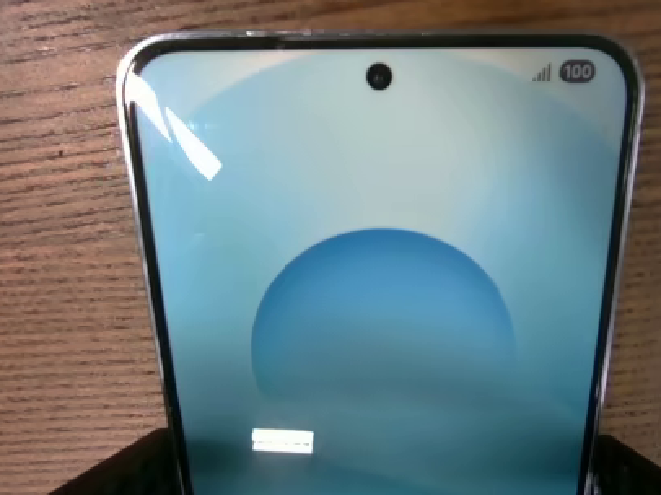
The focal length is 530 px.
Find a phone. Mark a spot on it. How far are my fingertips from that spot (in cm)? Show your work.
Where the fingertips would meet: at (384, 458), depth ~ 9.5 cm
Phone: at (380, 175), depth ~ 7.3 cm
Forward = object depth - fingertip depth = 7.3 - 9.5 = -2.2 cm
Right of the fingertips ~ 0.0 cm
Down from the fingertips ~ -4.7 cm
Straight-line distance = sqrt(forward**2 + right**2 + down**2) = sqrt((-2.2)**2 + 0.0**2 + (-4.7)**2) = 5.2 cm
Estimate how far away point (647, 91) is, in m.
0.08
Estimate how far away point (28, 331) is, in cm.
9.2
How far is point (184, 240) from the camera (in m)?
0.07
